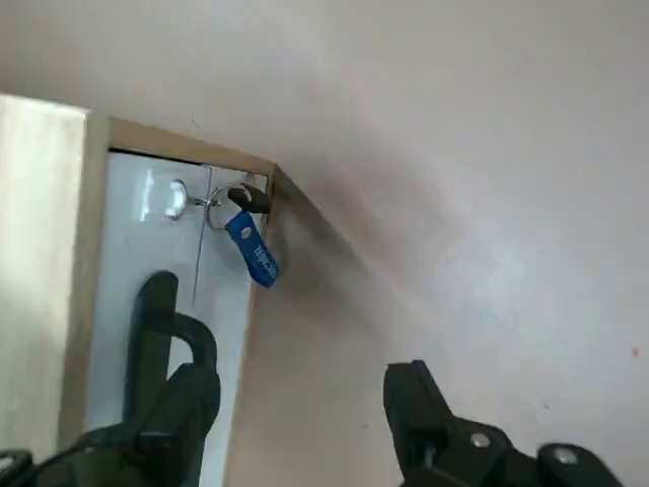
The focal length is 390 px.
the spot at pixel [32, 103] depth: 130 mm
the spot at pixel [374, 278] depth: 327 mm
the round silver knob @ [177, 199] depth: 182 mm
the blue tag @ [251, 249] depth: 249 mm
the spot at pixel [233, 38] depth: 325 mm
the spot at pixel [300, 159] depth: 326 mm
